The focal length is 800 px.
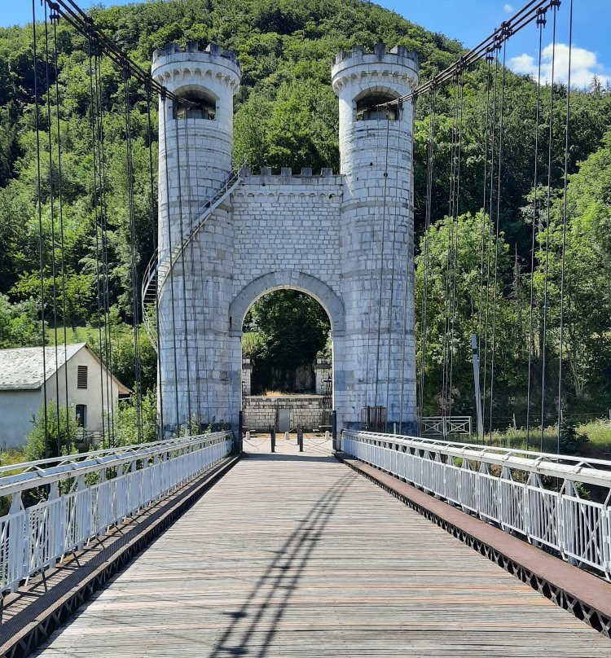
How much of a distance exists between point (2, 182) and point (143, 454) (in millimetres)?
61654

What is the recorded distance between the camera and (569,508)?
525cm

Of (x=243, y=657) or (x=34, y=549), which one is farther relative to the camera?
(x=34, y=549)

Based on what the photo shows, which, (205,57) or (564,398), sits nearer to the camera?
(205,57)

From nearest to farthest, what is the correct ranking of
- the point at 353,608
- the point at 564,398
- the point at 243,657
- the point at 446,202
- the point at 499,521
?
1. the point at 243,657
2. the point at 353,608
3. the point at 499,521
4. the point at 564,398
5. the point at 446,202

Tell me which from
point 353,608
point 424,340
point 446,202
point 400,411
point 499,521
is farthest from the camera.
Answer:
point 446,202

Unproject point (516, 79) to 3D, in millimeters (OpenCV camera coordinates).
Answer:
(15196, -17949, 57406)

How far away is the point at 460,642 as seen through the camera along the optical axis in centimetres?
396

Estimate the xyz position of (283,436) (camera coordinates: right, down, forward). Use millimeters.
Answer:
(-833, 4165, 30812)

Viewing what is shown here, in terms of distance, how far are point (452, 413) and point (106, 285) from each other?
20.6m

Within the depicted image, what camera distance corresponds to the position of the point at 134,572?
580cm

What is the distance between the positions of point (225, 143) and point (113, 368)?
15942 millimetres

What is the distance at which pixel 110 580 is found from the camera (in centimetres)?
552

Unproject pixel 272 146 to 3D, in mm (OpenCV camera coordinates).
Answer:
(-1672, -9268, 40469)

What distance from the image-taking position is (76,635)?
4.17 metres

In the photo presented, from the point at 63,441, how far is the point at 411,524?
1796 centimetres

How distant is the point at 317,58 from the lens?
7269cm

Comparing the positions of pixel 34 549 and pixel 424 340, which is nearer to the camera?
pixel 34 549

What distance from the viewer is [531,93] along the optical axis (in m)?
50.1

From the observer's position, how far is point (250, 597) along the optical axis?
16.4 feet

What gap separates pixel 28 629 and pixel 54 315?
8466mm

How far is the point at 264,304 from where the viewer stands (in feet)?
125

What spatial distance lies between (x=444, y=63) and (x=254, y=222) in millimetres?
48694
